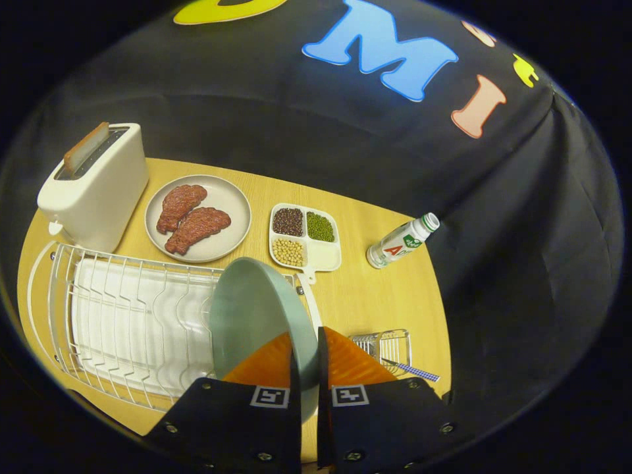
Checking: how far is the wooden table located at (373, 297) from my camera right now?
A) 17.8 inches
B) 10.9 inches
A
Estimate how far from the lens pixel (219, 106) is.
A) 6.7 inches
B) 10.0 inches
C) 14.8 inches
C
Which is further into the scene, pixel (211, 223) or pixel (216, 183)?
A) pixel (216, 183)
B) pixel (211, 223)
A
Camera distance of pixel (303, 265)?
A) 11.0 inches
B) 15.7 inches
B
What's the front-to-back distance from pixel (190, 240) to pixel (447, 212), relative to the camera?
A) 19.9 inches
B) 159.0 inches
C) 39.8 inches
D) 79.6 inches
A
What's the depth of pixel (290, 97) in this frame?
A) 3.8 inches
B) 7.7 inches
C) 1.9 inches
D) 15.6 inches
D
